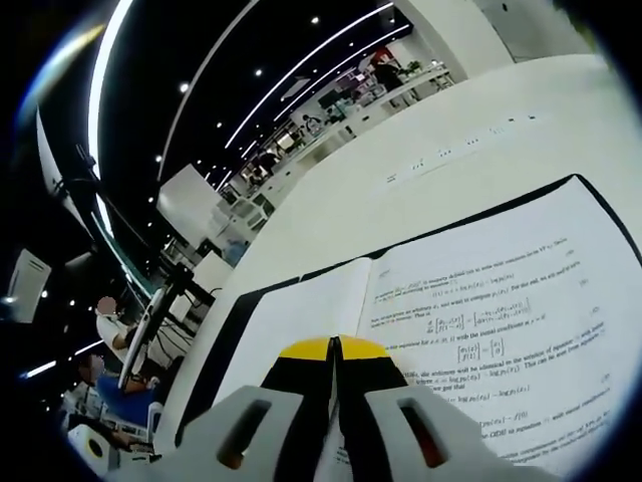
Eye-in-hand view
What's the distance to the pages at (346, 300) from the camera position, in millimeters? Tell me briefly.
In camera coordinates, the pages at (346, 300) has a depth of 157 millimeters.
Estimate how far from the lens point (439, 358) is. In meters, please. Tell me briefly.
The camera is separated from point (439, 358) by 0.080 meters.
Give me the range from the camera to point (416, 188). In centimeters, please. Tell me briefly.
Looking through the camera, point (416, 188) is about 21.6 centimeters away.
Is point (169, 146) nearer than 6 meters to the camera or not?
yes
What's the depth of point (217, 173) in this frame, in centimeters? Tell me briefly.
Seen from the camera, point (217, 173) lies at a depth of 479.9 centimeters.
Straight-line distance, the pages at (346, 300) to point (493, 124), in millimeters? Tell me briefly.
Straight-line distance, the pages at (346, 300) to point (493, 124): 299 millimeters.
